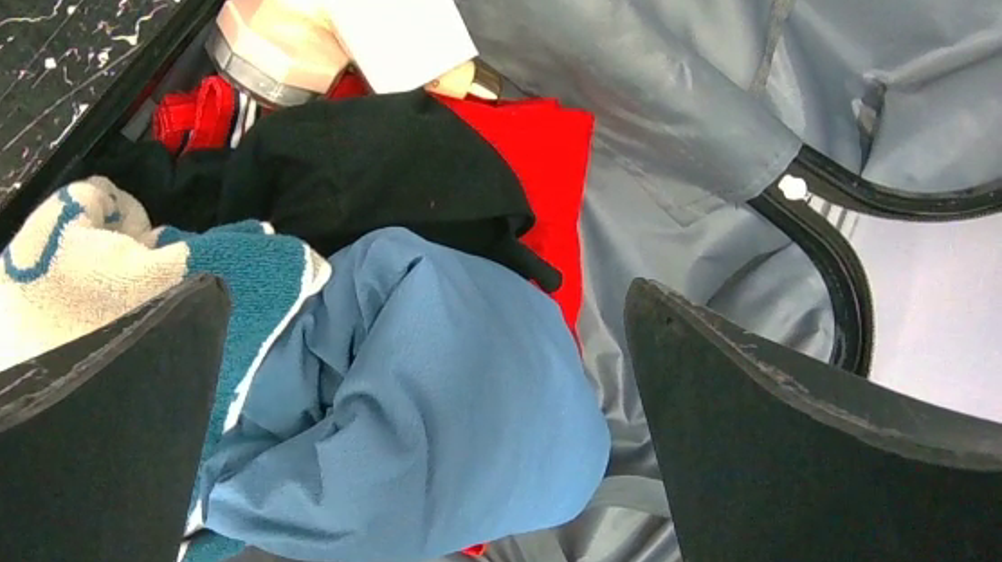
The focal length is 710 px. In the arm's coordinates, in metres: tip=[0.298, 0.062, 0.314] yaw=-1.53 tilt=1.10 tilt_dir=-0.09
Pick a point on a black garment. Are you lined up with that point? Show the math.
Black garment: at (336, 172)
Where the gripper would land, going straight down: (346, 323)
Error right in the picture ~ -0.002 m
Error up in the picture ~ 0.064 m
Picture right, in the arm's axes = (cos(yaw), sin(yaw)) = (cos(-1.53), sin(-1.53)) = (0.041, -0.999)
Picture up, in the arm's axes = (-sin(yaw), cos(yaw)) = (0.999, 0.041)
Move = error right * picture right + error up * picture up = -0.002 * (0.041, -0.999) + 0.064 * (0.999, 0.041) = (0.064, 0.005) m
Target = tip + move = (0.298, 0.062) + (0.064, 0.005) = (0.362, 0.067) m
Distance to move = sqrt(0.064**2 + 0.005**2) = 0.064 m
Lined up (within 0.02 m)? 0.064 >= 0.02, so no
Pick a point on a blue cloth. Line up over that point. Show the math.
Blue cloth: at (422, 422)
Where the gripper would land, going straight down: (346, 323)
Error right in the picture ~ 0.025 m
Error up in the picture ~ -0.035 m
Picture right, in the arm's axes = (cos(yaw), sin(yaw)) = (cos(-1.53), sin(-1.53)) = (0.041, -0.999)
Picture up, in the arm's axes = (-sin(yaw), cos(yaw)) = (0.999, 0.041)
Move = error right * picture right + error up * picture up = 0.025 * (0.041, -0.999) + (-0.035) * (0.999, 0.041) = (-0.034, -0.026) m
Target = tip + move = (0.298, 0.062) + (-0.034, -0.026) = (0.264, 0.036) m
Distance to move = sqrt((-0.034)**2 + (-0.026)**2) = 0.043 m
Lined up to begin with (within 0.02 m)? 0.043 >= 0.02, so no
